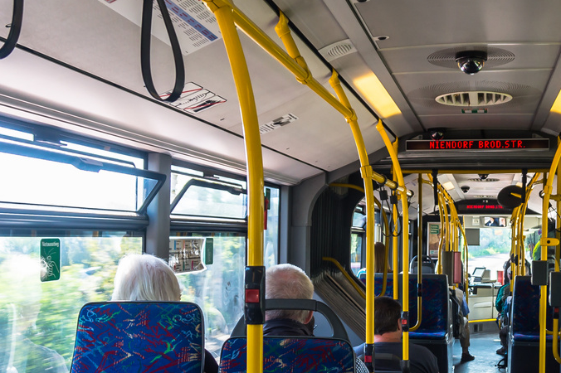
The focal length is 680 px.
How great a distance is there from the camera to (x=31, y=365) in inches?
138

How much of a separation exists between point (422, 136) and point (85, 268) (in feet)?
12.0

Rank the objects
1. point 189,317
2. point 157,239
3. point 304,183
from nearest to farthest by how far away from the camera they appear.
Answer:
point 189,317 → point 157,239 → point 304,183

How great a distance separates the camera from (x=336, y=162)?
703cm

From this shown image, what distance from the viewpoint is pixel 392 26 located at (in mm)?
3509

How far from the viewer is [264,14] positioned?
3.09 meters

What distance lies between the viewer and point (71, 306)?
3.78 metres

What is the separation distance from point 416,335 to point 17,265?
4.84m

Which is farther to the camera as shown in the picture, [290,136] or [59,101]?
[290,136]

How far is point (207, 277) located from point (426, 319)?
334 cm

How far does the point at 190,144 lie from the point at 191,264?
93 centimetres

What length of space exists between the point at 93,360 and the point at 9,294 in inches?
29.6

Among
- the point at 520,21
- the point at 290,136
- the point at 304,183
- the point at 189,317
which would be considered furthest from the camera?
the point at 304,183

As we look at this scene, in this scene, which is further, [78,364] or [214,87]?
[214,87]

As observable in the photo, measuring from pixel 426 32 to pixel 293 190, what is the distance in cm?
411

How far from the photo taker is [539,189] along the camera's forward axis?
11389 millimetres

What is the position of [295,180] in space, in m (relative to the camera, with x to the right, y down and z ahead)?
(0.18, -0.05, 7.36)

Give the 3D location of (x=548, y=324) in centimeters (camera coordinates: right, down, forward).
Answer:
(249, 127, 598)

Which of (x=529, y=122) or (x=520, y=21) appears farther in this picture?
(x=529, y=122)

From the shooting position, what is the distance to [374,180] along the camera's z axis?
7008 mm

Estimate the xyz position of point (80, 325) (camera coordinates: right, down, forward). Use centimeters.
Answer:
(-83, 59, 292)

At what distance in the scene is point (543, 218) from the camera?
14.5ft

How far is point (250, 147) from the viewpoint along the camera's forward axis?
1835 mm
